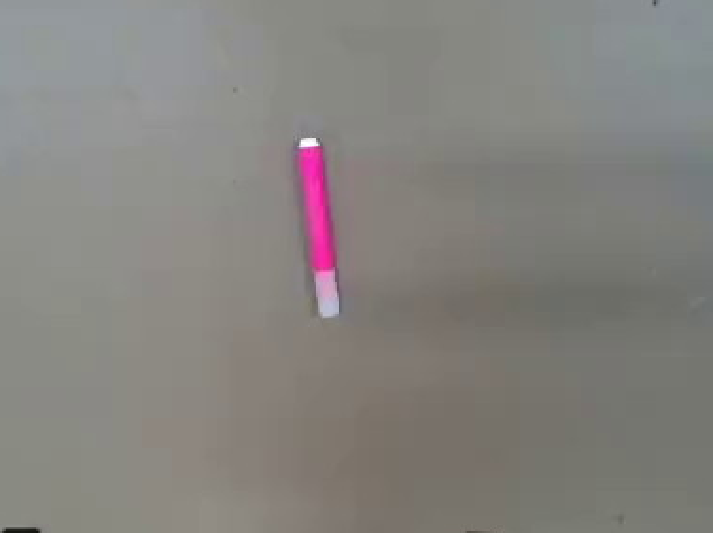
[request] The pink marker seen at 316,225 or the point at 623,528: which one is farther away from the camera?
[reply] The point at 623,528.
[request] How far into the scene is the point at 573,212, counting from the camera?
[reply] 56.3 cm.
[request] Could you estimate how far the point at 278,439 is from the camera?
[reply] 58.4 cm.
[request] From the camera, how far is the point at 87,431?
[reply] 57.0 cm.
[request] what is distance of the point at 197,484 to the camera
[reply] 58.8 cm.
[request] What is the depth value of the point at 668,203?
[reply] 56.8 cm.
